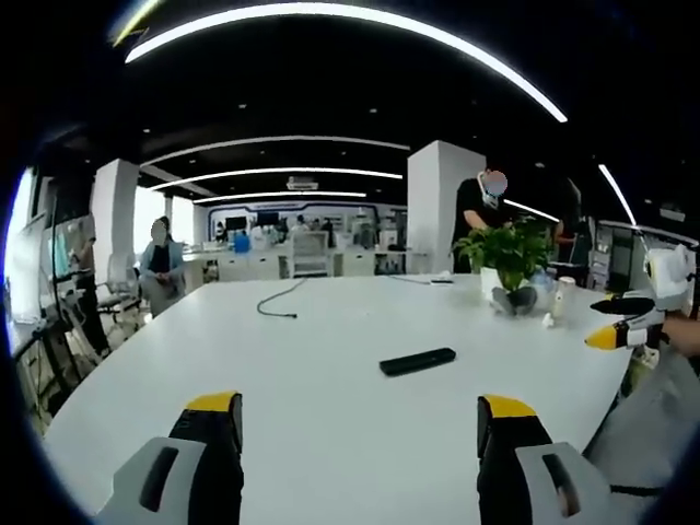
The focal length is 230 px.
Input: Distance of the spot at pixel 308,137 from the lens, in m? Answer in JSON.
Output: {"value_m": 2.888}
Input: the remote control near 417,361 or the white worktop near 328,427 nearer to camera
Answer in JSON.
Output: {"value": "white worktop"}
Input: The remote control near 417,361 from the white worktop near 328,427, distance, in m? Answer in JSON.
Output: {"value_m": 0.201}
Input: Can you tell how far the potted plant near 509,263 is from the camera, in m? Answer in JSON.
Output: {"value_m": 0.652}
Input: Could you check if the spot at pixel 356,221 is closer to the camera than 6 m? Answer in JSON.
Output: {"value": true}
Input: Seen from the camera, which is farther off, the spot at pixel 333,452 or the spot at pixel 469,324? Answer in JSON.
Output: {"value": "spot at pixel 469,324"}
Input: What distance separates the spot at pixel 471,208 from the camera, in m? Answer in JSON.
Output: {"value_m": 1.406}
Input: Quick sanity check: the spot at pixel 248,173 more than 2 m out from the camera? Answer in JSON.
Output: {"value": true}
